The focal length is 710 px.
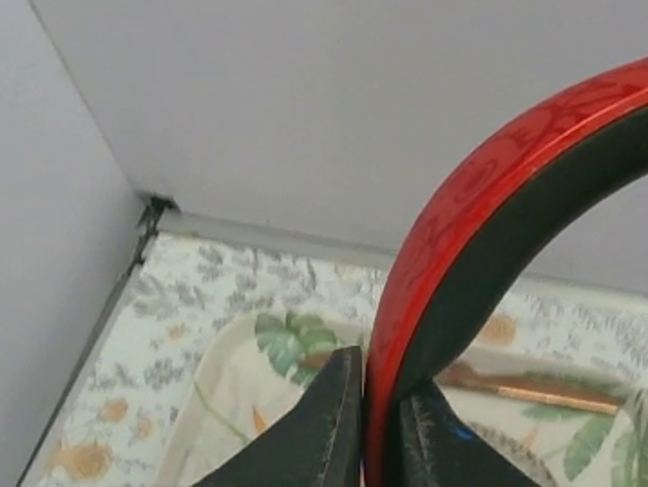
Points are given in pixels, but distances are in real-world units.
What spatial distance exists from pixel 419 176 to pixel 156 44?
0.193 m

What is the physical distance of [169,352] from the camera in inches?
20.60

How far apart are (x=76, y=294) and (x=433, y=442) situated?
512 mm

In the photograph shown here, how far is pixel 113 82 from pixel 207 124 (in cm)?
7.0

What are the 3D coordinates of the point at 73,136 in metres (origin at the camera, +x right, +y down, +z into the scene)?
(-0.180, -0.077, 0.536)

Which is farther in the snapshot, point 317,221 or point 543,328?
point 317,221

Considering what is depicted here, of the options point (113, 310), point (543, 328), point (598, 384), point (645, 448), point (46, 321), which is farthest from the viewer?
point (113, 310)

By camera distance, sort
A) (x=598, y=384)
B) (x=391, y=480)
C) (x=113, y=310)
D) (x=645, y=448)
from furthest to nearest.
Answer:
(x=113, y=310)
(x=598, y=384)
(x=645, y=448)
(x=391, y=480)

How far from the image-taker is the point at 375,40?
41.8 cm

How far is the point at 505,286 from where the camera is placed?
121 mm

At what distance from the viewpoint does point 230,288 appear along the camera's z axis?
1.808 feet

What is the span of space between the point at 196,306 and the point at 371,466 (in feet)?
1.430

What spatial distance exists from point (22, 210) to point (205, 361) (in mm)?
158

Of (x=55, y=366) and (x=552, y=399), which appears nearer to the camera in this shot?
(x=552, y=399)

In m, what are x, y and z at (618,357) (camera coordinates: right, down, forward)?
(0.205, 0.079, 0.474)

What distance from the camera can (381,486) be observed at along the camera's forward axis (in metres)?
0.121

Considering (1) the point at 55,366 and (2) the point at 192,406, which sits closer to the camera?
(2) the point at 192,406

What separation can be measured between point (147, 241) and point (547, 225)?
523 millimetres

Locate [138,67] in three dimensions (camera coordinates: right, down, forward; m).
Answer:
(-0.124, -0.117, 0.497)

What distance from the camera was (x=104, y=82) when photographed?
1.701ft

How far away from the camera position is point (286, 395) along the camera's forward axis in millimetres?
484

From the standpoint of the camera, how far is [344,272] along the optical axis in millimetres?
546

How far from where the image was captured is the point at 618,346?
479 mm
